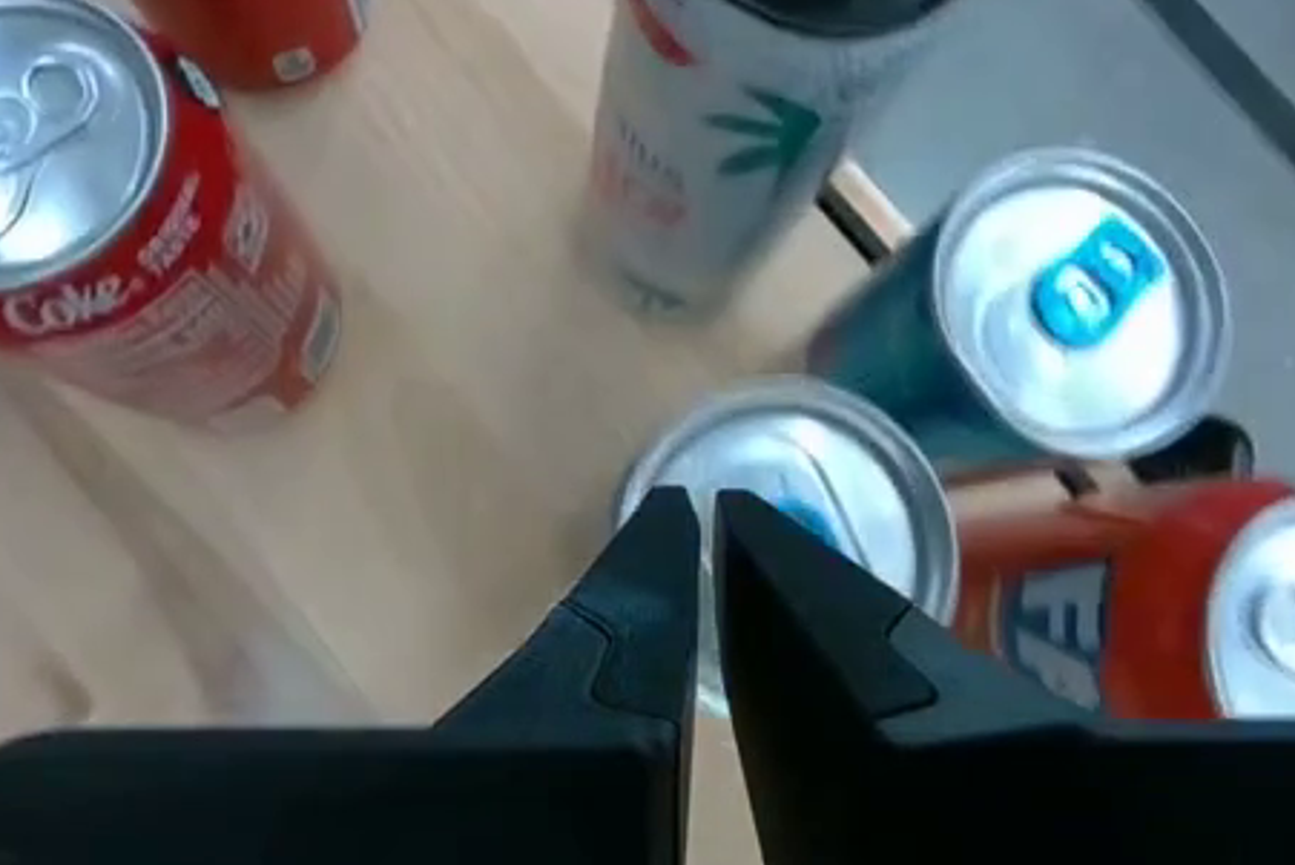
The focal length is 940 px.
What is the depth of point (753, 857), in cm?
25.5
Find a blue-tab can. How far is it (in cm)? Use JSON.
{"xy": [1032, 331], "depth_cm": 15.1}
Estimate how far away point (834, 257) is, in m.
0.293
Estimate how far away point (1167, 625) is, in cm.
16.4
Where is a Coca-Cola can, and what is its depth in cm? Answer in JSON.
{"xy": [55, 202], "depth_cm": 14.9}
